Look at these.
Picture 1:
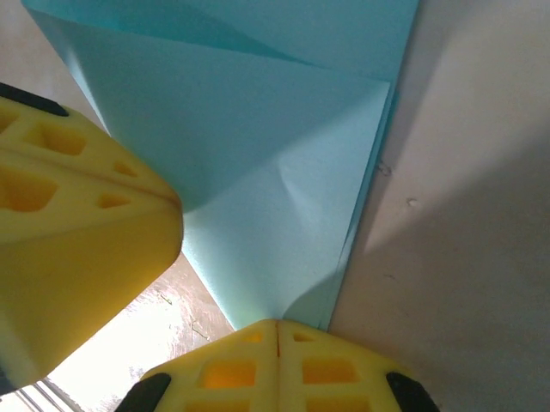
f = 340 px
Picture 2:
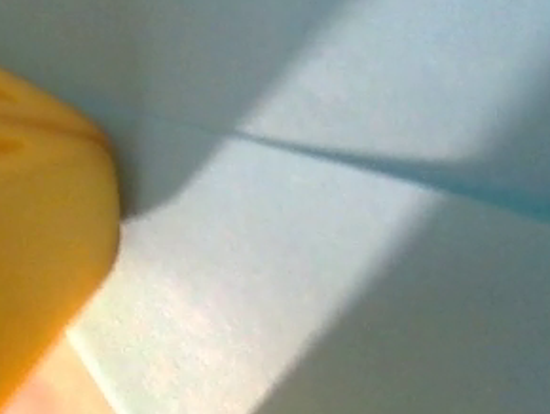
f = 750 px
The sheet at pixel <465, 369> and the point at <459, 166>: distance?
0.02 m
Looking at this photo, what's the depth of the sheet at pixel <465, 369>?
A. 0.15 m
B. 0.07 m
B
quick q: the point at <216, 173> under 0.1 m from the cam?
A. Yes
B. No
A
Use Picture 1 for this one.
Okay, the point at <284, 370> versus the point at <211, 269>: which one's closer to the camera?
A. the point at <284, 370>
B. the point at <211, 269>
A
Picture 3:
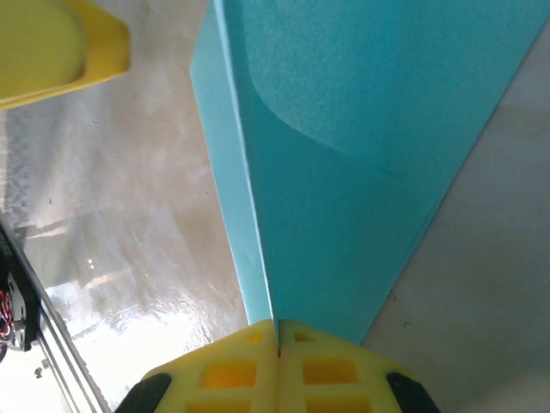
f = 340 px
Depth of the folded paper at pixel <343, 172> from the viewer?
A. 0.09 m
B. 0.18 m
A
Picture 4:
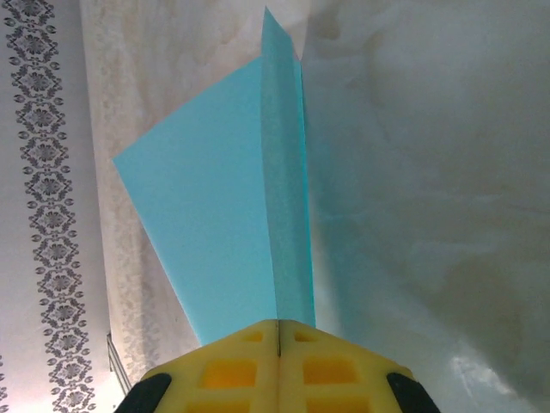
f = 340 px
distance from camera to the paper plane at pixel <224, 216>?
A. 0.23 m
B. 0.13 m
B
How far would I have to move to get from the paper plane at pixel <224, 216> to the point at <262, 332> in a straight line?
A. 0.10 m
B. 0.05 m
B
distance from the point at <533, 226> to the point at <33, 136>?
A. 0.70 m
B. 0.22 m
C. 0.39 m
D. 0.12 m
A
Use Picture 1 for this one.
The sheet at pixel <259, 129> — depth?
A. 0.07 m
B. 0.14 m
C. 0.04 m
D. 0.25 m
A
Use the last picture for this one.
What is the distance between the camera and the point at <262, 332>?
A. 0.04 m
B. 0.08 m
B
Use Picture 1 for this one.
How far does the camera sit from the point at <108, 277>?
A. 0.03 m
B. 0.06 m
B
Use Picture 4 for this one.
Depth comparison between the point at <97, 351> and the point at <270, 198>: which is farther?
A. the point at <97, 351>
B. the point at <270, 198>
A
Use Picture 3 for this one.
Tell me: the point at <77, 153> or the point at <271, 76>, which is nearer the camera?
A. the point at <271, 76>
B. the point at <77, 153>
A
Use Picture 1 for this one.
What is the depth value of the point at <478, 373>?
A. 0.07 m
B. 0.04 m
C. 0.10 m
A
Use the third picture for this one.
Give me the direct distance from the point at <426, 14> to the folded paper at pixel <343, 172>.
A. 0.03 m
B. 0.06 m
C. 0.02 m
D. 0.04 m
D
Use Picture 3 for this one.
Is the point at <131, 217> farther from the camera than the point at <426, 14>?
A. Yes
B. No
A
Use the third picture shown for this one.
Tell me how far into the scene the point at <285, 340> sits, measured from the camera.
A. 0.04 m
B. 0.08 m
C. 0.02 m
B
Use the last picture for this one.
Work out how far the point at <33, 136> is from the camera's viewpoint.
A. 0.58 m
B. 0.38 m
A
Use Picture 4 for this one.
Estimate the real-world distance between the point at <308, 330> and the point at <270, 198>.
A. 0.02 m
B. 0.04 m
B
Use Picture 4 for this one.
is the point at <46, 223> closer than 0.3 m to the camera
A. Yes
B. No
B
